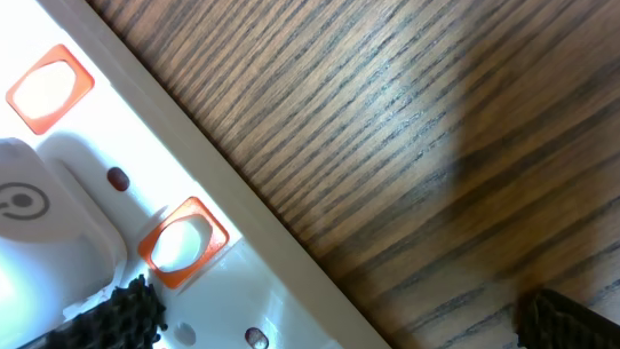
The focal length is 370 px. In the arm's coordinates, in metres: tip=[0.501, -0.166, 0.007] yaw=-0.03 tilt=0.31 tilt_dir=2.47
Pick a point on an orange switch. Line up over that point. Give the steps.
Orange switch: at (56, 81)
Going straight down, the gripper lands at: (365, 275)
Offset right in the picture ≈ -0.080 m
Offset up in the picture ≈ 0.056 m
Picture right, in the arm's axes = (cos(yaw), sin(yaw)) = (cos(-0.03), sin(-0.03)) = (1.000, -0.030)
Picture up, in the arm's axes = (-sin(yaw), cos(yaw)) = (0.030, 1.000)
Move = offset right × picture right + offset up × picture up = -0.080 × (1.000, -0.030) + 0.056 × (0.030, 1.000) = (-0.078, 0.058) m
Goal = tip + move = (0.501, -0.166) + (-0.078, 0.058) = (0.423, -0.108) m
Length of the move = √((-0.078)² + 0.058²) = 0.097 m
Lined up to begin with (within 0.02 m)? 0.097 ≥ 0.02, so no
